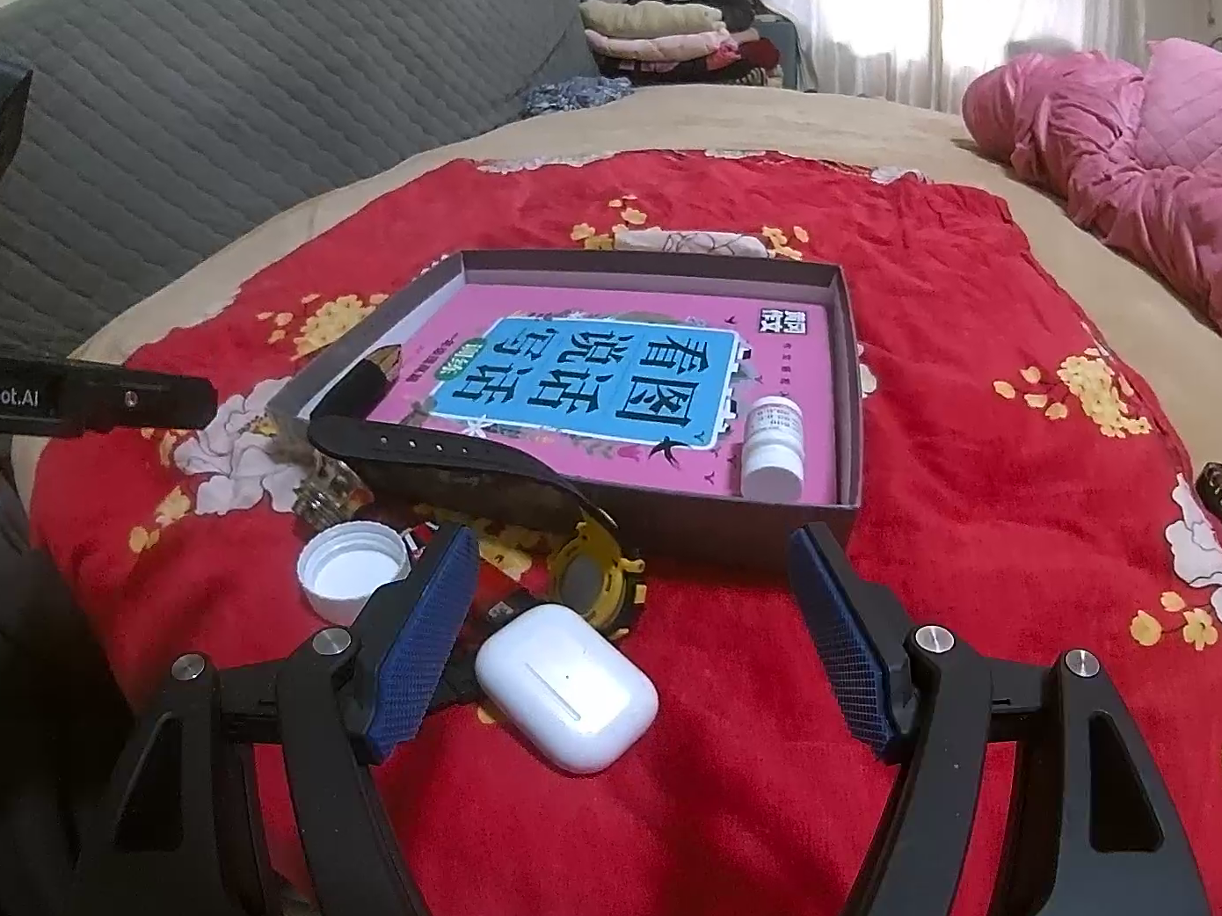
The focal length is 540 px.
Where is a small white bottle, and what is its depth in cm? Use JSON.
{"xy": [774, 446], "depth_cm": 21.3}
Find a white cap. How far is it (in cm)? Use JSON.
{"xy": [350, 567], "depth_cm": 20.4}
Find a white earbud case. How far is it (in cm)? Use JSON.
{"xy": [567, 695], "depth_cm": 15.1}
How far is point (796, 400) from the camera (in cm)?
27.7
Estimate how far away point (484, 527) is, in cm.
23.3
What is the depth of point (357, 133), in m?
0.876
